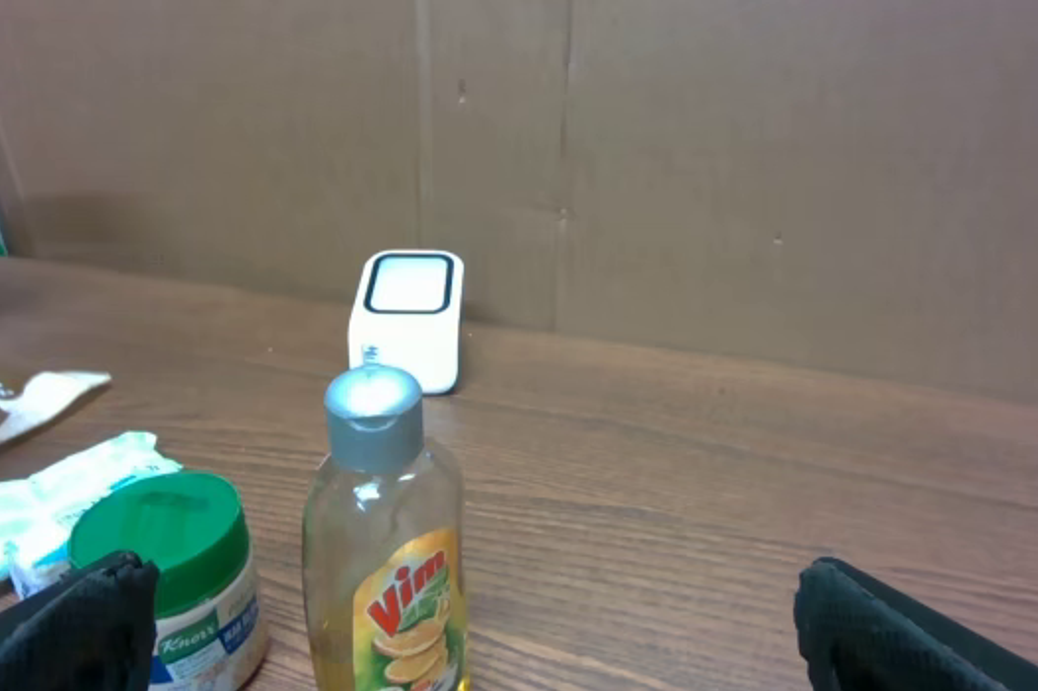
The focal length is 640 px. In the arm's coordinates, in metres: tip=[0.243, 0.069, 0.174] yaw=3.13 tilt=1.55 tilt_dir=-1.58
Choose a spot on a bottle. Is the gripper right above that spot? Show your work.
Bottle: at (385, 583)
Going straight down, the gripper lands: below the picture
Error right in the picture ~ -0.035 m
Error up in the picture ~ 0.087 m
Picture right, in the arm's axes = (cos(yaw), sin(yaw)) = (cos(3.13), sin(3.13)) = (-1.000, 0.012)
Picture up, in the arm's axes = (-sin(yaw), cos(yaw)) = (-0.012, -1.000)
Move = error right * picture right + error up * picture up = -0.035 * (-1.000, 0.012) + 0.087 * (-0.012, -1.000) = (0.034, -0.087) m
Goal = tip + move = (0.243, 0.069) + (0.034, -0.087) = (0.277, -0.018) m
Length of the move = sqrt(0.034**2 + (-0.087)**2) = 0.093 m
Lined up (within 0.02 m)? 0.093 >= 0.02, so no
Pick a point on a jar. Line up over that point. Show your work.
Jar: at (170, 520)
Going straight down, the gripper lands: below the picture
Error right in the picture ~ -0.133 m
Error up in the picture ~ 0.134 m
Picture right, in the arm's axes = (cos(yaw), sin(yaw)) = (cos(3.13), sin(3.13)) = (-1.000, 0.012)
Picture up, in the arm's axes = (-sin(yaw), cos(yaw)) = (-0.012, -1.000)
Move = error right * picture right + error up * picture up = -0.133 * (-1.000, 0.012) + 0.134 * (-0.012, -1.000) = (0.131, -0.136) m
Goal = tip + move = (0.243, 0.069) + (0.131, -0.136) = (0.374, -0.067) m
Length of the move = sqrt(0.131**2 + (-0.136)**2) = 0.189 m
Lined up to begin with (within 0.02 m)? 0.189 >= 0.02, so no
